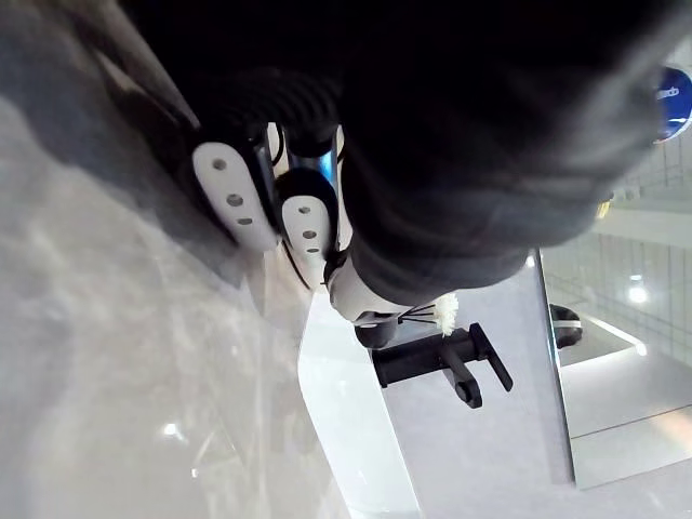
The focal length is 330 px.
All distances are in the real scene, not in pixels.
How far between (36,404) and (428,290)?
78 mm

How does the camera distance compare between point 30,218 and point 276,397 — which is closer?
point 30,218

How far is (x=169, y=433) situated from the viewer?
0.277 ft

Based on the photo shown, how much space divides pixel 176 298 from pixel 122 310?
0.64 inches

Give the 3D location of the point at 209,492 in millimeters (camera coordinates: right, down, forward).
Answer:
(-40, 61, 92)

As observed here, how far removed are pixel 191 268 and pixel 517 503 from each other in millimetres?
818

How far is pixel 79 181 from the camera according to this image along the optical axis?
0.074 m

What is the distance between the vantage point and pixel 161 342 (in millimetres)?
88

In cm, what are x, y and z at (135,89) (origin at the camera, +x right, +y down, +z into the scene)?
(-5.5, -4.7, 8.4)

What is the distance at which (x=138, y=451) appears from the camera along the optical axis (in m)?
0.076

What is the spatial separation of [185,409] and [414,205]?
0.270 ft

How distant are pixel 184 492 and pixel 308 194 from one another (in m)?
0.086

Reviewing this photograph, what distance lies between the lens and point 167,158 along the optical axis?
94 millimetres

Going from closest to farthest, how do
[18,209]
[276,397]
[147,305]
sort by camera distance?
[18,209] → [147,305] → [276,397]

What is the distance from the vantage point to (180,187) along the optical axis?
0.097m

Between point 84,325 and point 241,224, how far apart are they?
0.171 feet

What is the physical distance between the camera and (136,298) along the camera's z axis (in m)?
0.083

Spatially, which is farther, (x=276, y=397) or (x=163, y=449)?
(x=276, y=397)

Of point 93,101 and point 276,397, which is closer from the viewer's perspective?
point 93,101

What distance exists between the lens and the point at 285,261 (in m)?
0.159

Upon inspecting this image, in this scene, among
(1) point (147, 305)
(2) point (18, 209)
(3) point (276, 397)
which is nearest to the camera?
(2) point (18, 209)

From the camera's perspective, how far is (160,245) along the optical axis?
0.299ft

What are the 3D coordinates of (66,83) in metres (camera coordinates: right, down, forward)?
(-0.064, -0.043, 0.073)
